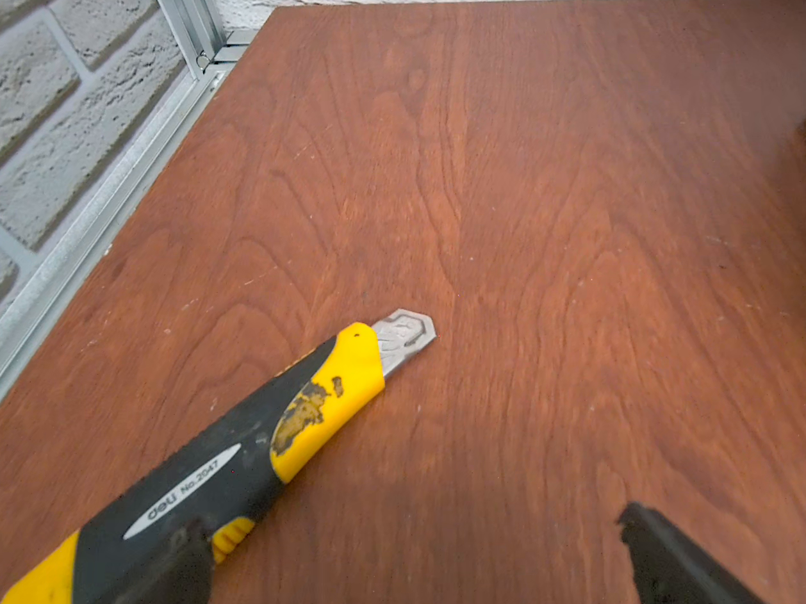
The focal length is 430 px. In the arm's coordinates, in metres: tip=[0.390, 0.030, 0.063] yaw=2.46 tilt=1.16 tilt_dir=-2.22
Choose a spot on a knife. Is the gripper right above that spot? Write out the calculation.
Knife: pixel (245, 464)
Going straight down, the gripper lands at: (437, 567)
Gap right in the image ≈ -0.060 m
Gap up in the image ≈ 0.025 m
Image right, in the arm's axes = (cos(yaw), sin(yaw)) = (cos(2.46), sin(2.46)) = (-0.777, 0.630)
Image up, in the arm's axes = (-sin(yaw), cos(yaw)) = (-0.630, -0.777)
Move = gap right × image right + gap up × image up = -0.060 × (-0.777, 0.630) + 0.025 × (-0.630, -0.777) = (0.031, -0.057) m
Goal = tip + move = (0.390, 0.030) + (0.031, -0.057) = (0.421, -0.027) m
Distance to move = √(0.031² + (-0.057)²) = 0.065 m
Lined up (within 0.02 m)? 0.065 ≥ 0.02, so no
